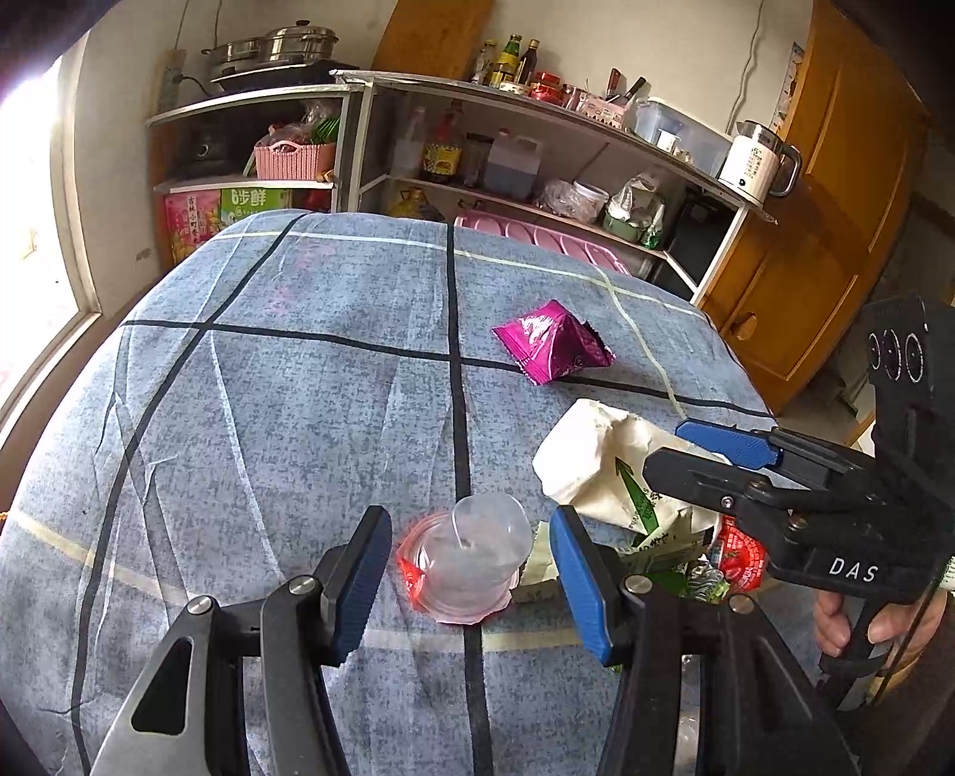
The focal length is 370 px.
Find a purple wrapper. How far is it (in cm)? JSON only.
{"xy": [548, 343], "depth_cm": 21.2}
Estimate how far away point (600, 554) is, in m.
0.089
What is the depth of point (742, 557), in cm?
12.6
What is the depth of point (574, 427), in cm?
15.4
